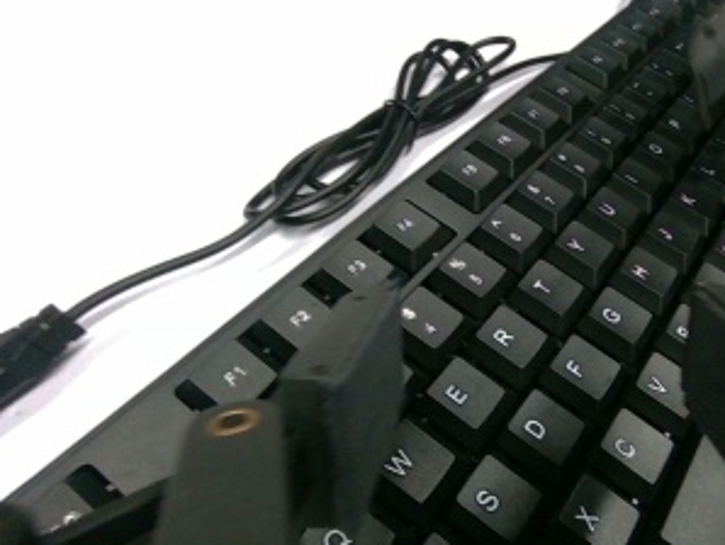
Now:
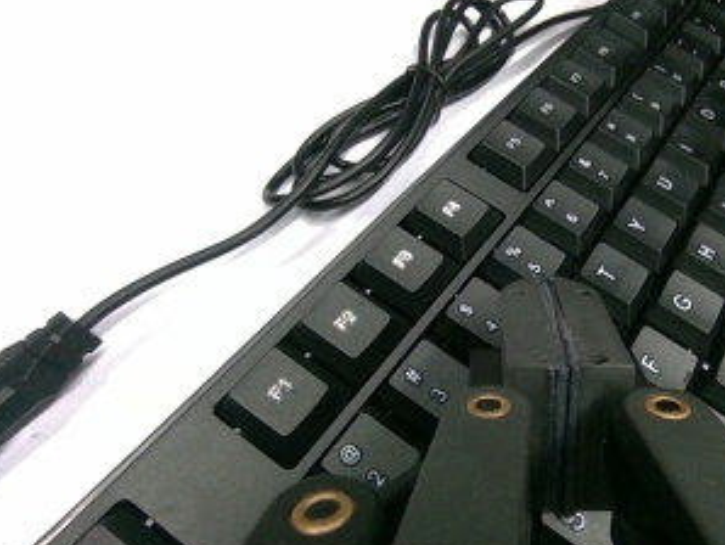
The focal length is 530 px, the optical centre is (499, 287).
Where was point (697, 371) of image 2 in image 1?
[620, 376]
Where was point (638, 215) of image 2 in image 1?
[578, 236]
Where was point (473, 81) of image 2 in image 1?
[446, 116]
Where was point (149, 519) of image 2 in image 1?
[109, 484]
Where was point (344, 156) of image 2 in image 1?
[320, 179]
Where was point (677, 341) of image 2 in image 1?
[603, 350]
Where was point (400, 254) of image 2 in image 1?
[354, 263]
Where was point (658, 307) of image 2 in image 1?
[589, 319]
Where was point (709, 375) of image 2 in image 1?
[631, 381]
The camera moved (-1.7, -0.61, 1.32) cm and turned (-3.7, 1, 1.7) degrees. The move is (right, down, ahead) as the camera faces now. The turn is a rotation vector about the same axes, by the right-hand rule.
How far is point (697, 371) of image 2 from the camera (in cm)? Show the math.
Same point in image 1: (620, 376)
Lens distortion: small
With the camera's turn undone = (620, 376) rotated by (3.7, -1, -1.7) degrees = (611, 337)
Shift in x = 611 − 697 = -86 px
Pixels from centre = 611 − 499 = 112 px
Depth = (focal length × move right − pixels from centre × move ahead) ÷ shift = (530 × (-1.7) − 112 × 1.32) ÷ (-86) = (-901 − 147.84) ÷ (-86) = -1048.84 ÷ (-86) = 12.2 cm
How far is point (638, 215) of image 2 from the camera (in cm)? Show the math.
Same point in image 1: (578, 236)
Lens distortion: small
With the camera's turn undone = (578, 236) rotated by (3.7, -1, -1.7) degrees = (567, 199)
Shift in x = 567 − 638 = -71 px
Pixels from centre = 567 − 499 = 68 px
Depth = (focal length × move right − pixels from centre × move ahead) ÷ shift = (530 × (-1.7) − 68 × 1.32) ÷ (-71) = (-901 − 89.76) ÷ (-71) = -990.76 ÷ (-71) = 14.0 cm
